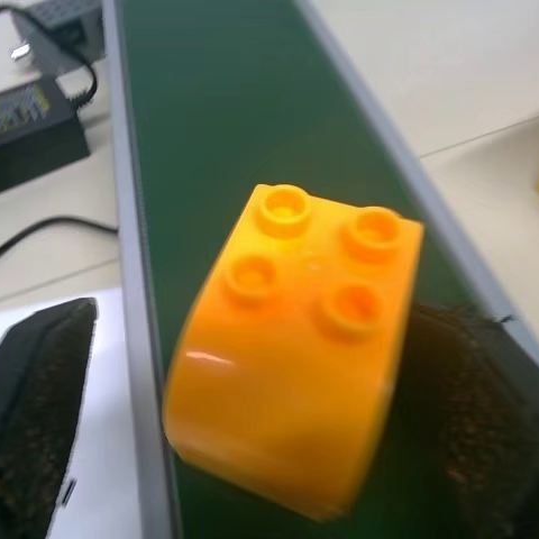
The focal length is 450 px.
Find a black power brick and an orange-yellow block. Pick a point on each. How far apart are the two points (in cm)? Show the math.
Black power brick: at (26, 134), depth ≈ 24.3 cm
Orange-yellow block: at (283, 373), depth ≈ 7.9 cm
Offset in the image plane ≈ 14.6 cm
Depth offset = 24.3 − 7.9 = 16.4 cm
Distance = √(offset in the image plane² + depth offset²) = √(14.6² + 16.4²) = 22.0 cm
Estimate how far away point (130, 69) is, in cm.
18.5
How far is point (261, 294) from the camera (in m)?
0.085
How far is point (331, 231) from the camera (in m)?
0.096
